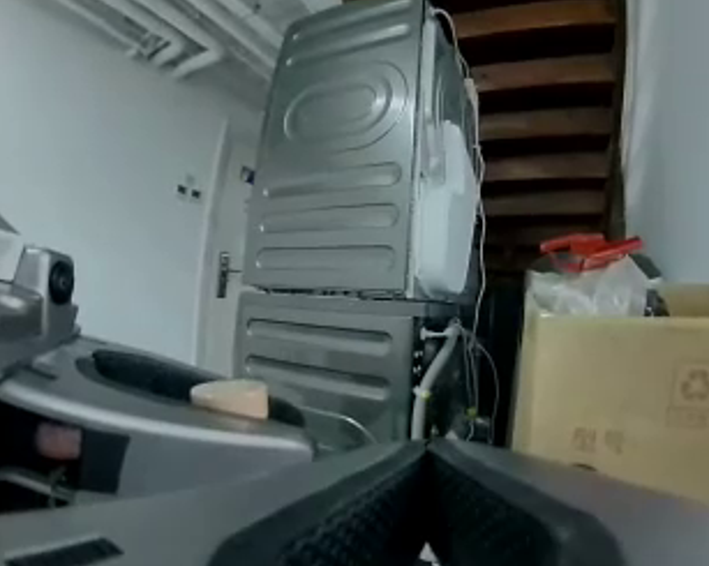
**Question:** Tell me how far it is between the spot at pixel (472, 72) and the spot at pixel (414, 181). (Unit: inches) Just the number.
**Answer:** 49.8

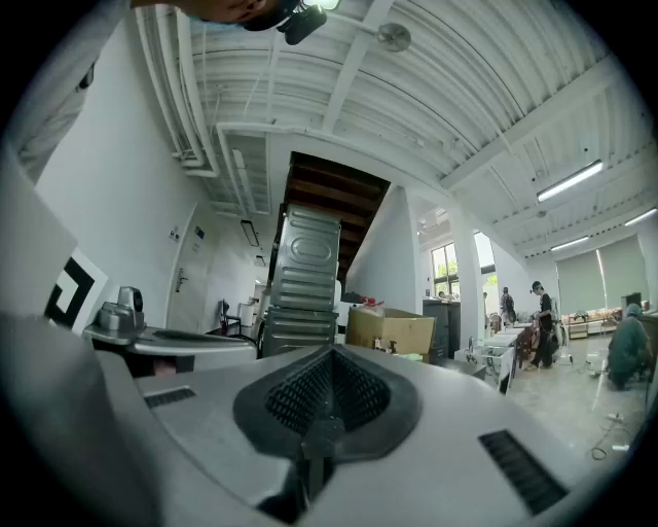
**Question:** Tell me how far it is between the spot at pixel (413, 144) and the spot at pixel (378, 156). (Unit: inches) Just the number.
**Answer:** 20.0

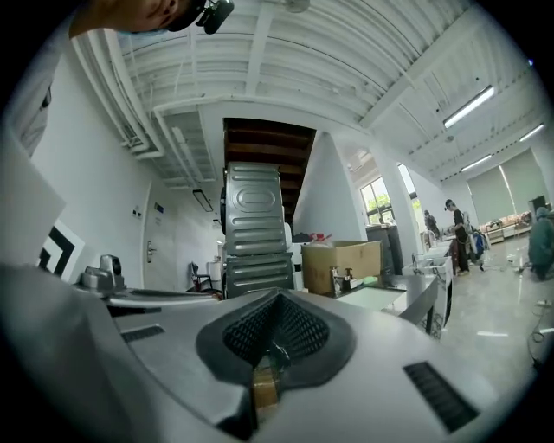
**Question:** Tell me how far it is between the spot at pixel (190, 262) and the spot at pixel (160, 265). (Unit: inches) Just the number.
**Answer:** 47.3

